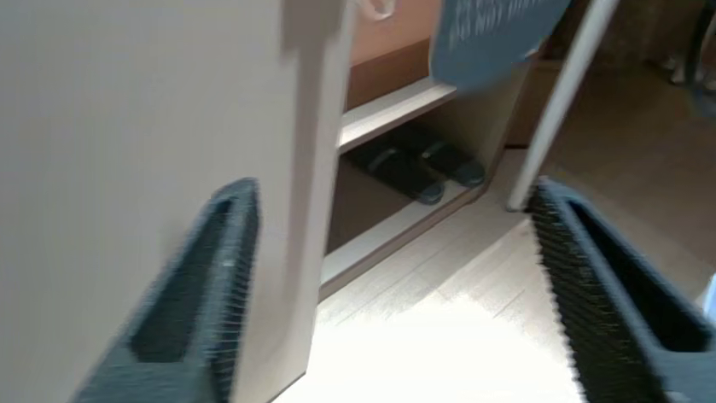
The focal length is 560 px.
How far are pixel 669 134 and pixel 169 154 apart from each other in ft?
5.66

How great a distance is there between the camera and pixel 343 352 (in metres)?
1.07

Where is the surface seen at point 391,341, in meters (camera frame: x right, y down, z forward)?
(0.069, 0.283, 1.110)

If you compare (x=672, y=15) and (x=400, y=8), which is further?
(x=672, y=15)

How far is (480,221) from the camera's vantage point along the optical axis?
1386mm

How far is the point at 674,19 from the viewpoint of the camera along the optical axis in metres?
1.88

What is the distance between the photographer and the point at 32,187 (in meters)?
0.39

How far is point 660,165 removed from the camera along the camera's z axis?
1.65 meters

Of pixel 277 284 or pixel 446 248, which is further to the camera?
pixel 446 248

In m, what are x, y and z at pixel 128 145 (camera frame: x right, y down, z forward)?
(-0.177, -0.043, 0.432)

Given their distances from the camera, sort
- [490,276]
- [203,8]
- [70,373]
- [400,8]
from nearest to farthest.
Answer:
[203,8], [70,373], [400,8], [490,276]

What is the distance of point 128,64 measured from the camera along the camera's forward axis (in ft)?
1.29

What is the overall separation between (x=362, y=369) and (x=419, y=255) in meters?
0.32

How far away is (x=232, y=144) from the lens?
52.1 centimetres

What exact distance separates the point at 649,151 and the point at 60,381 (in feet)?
5.48

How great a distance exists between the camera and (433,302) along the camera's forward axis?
1196 mm

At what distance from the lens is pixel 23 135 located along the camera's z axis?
36.5 centimetres

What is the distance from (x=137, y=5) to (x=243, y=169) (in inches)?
8.27

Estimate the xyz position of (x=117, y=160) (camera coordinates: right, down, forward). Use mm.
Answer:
(-186, -31, 432)

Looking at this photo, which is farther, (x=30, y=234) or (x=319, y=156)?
(x=319, y=156)

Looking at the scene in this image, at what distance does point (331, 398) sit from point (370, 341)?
0.473 ft

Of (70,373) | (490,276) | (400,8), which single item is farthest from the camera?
(490,276)

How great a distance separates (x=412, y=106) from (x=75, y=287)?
62.0cm
